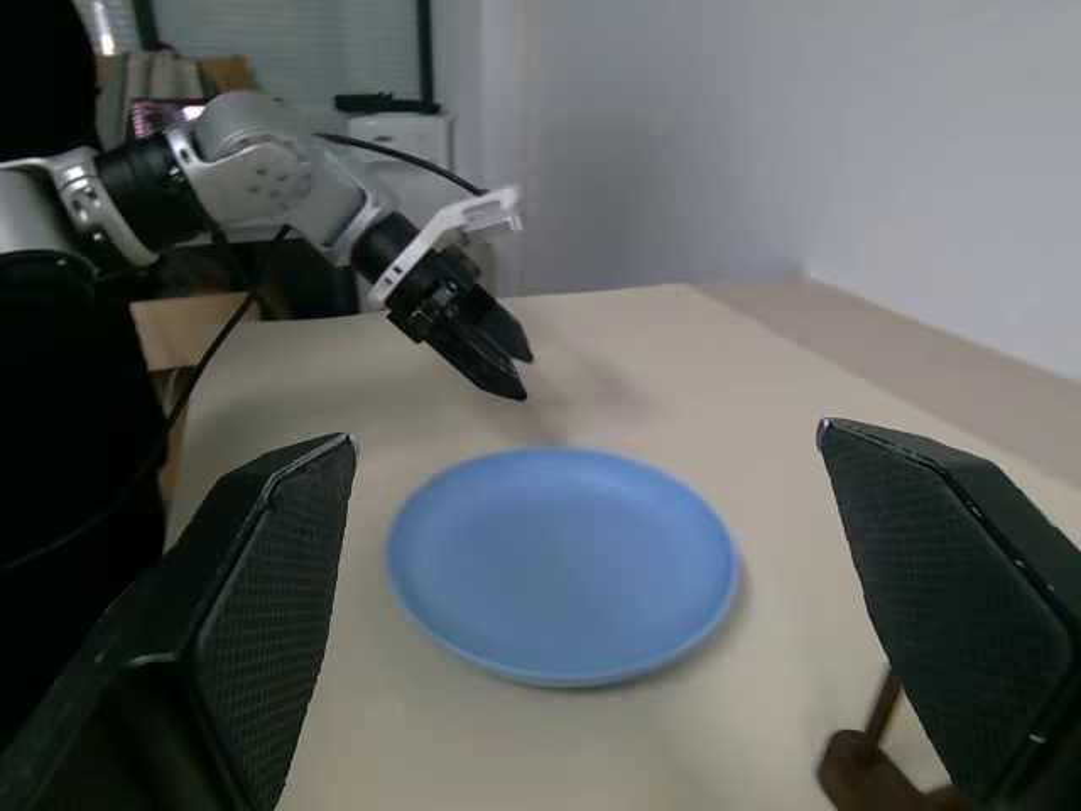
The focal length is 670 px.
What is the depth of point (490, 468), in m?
0.42
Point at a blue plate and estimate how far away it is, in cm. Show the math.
Pixel: (563, 566)
Opposite edges: (385, 566), (738, 566)
Size in the image = 738 − 385 = 353 px
True size ≈ 18.1 cm
Distance = focal length × true size / size in the image = 670 × 18.1 / 353 = 34.4 cm
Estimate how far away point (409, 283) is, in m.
0.41
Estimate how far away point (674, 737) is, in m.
0.27
